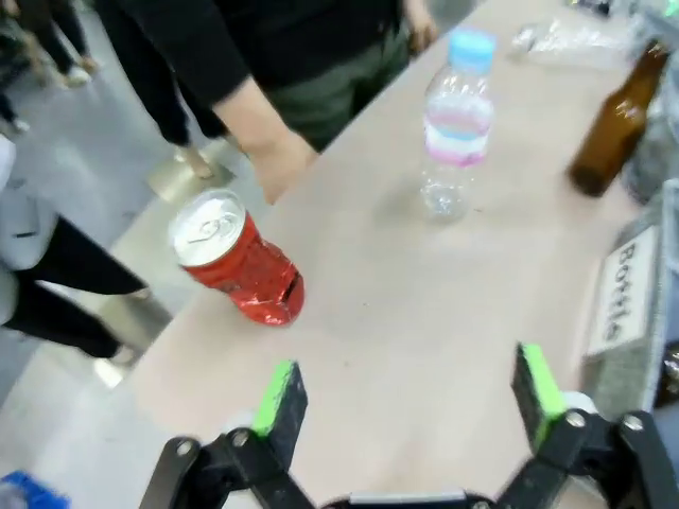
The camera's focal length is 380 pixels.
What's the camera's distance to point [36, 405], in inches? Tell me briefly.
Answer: Roughly 42.4 inches.
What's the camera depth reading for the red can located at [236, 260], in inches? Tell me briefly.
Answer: The camera is 8.1 inches from the red can located at [236, 260].
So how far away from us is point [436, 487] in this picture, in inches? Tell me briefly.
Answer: 9.4 inches, roughly.
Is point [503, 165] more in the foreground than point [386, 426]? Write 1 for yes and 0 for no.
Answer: 0
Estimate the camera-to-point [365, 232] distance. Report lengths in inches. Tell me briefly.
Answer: The depth is 13.6 inches.
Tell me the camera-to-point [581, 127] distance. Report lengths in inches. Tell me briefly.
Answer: Somewhere near 16.0 inches.
